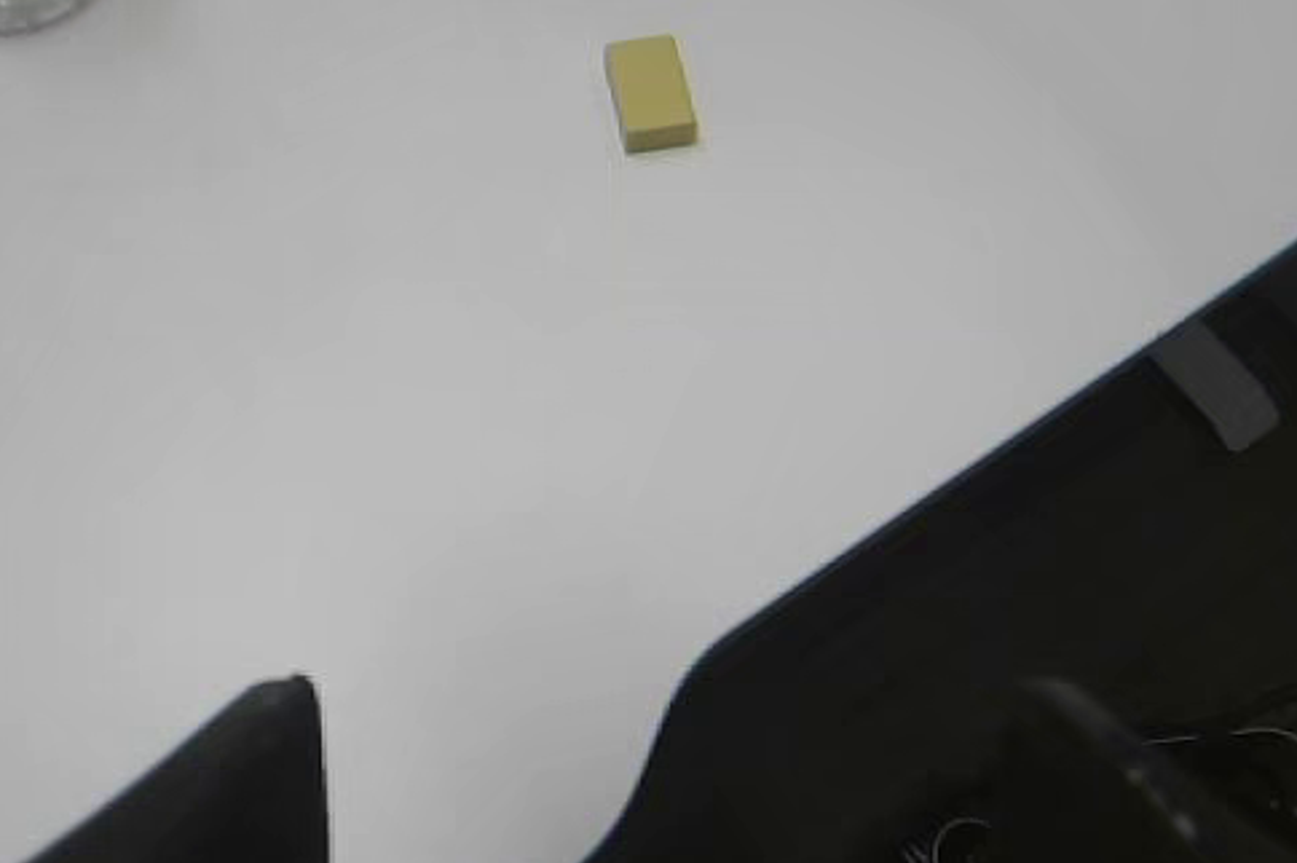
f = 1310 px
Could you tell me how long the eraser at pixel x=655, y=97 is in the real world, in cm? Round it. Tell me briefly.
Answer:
Along its longest axis, the eraser at pixel x=655, y=97 measures 3 cm.
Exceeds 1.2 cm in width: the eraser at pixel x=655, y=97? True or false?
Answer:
True.
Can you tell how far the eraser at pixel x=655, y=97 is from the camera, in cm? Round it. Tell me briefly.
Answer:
The z-distance from the camera to the eraser at pixel x=655, y=97 is 38 cm.
